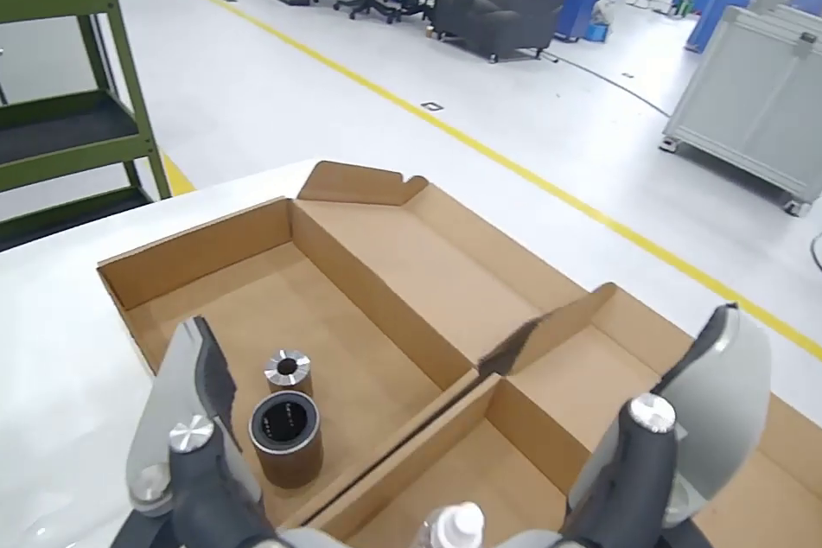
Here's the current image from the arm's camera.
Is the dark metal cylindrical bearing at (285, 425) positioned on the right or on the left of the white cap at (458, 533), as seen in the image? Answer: left
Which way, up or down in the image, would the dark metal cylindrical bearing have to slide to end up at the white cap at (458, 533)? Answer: down
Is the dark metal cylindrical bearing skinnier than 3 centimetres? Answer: no
